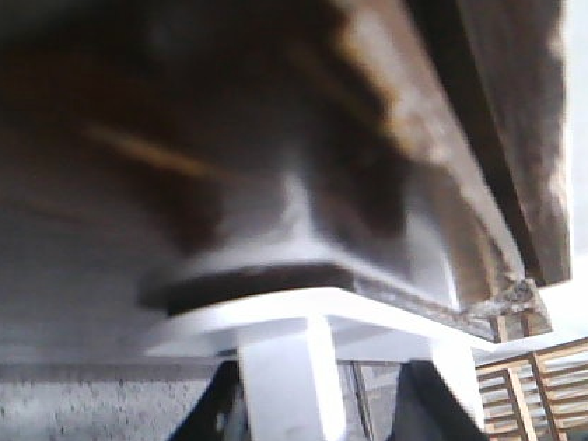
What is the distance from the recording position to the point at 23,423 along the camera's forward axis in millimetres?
268

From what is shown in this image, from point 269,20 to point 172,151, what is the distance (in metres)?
0.017

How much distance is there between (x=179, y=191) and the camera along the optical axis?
0.069 m

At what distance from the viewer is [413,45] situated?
0.210ft

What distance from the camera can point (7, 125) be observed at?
2.13 inches

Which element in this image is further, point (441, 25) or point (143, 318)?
point (143, 318)

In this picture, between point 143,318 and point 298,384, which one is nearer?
point 298,384

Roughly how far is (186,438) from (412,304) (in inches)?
2.34

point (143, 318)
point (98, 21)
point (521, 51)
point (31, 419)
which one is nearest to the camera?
point (98, 21)

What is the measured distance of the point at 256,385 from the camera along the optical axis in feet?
0.319

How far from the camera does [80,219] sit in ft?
0.235

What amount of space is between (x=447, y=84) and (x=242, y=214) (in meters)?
0.033

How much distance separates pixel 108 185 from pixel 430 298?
0.296ft

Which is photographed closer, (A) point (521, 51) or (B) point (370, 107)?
(B) point (370, 107)

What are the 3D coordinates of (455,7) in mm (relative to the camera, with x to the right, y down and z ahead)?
(18, -24, 77)

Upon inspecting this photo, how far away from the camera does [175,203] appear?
0.071m

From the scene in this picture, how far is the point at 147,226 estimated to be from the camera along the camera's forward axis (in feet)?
0.248

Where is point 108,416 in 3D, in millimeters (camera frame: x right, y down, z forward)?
(-84, 89, 319)

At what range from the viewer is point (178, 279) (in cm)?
9.5

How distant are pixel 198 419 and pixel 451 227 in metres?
0.047

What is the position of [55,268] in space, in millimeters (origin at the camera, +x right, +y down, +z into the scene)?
(-29, 6, 86)

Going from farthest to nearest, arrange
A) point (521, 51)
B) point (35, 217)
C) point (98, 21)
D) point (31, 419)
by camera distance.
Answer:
point (31, 419) → point (521, 51) → point (35, 217) → point (98, 21)
